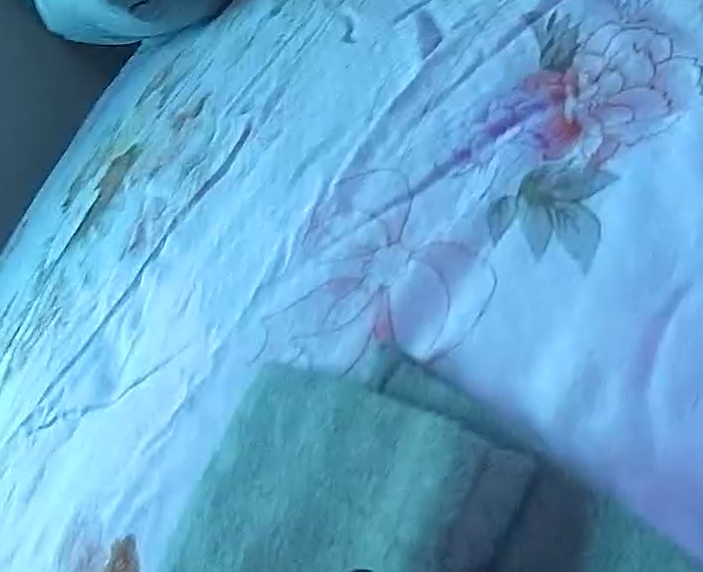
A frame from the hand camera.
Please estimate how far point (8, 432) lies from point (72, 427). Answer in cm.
Just about 15.1cm.

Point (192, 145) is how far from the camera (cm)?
About 56.4cm.

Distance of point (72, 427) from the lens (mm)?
Depth: 432mm.

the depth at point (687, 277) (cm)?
16.5cm.

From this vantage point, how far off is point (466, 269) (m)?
Around 0.233m.

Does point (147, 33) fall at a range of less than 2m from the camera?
Yes.

